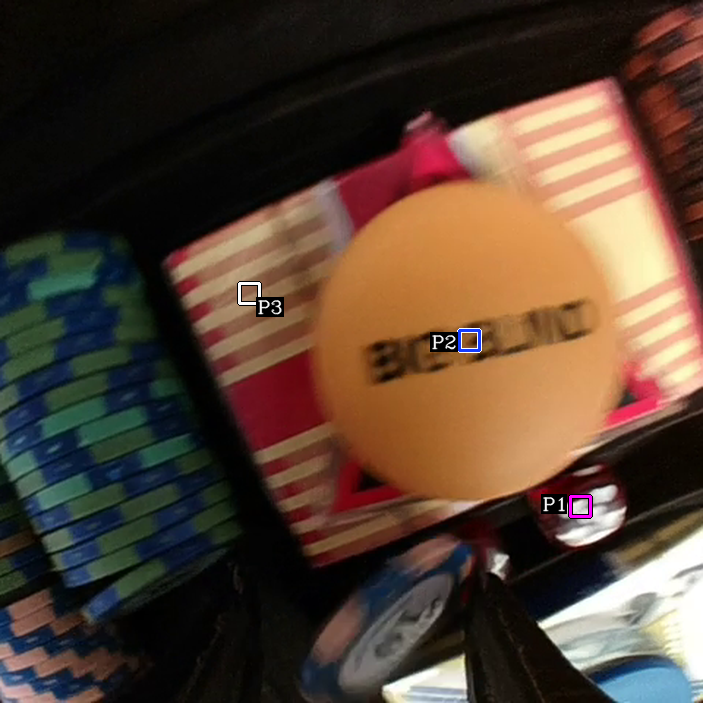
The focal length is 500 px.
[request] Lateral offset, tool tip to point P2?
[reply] right 1.5 cm
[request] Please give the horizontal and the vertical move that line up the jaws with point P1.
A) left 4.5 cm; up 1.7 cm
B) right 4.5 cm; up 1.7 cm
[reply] B
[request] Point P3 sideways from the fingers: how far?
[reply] left 1.9 cm
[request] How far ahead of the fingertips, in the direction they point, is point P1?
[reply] 0.7 cm
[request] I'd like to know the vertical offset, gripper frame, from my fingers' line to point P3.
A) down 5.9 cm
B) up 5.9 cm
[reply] B
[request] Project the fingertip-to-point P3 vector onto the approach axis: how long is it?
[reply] 1.6 cm
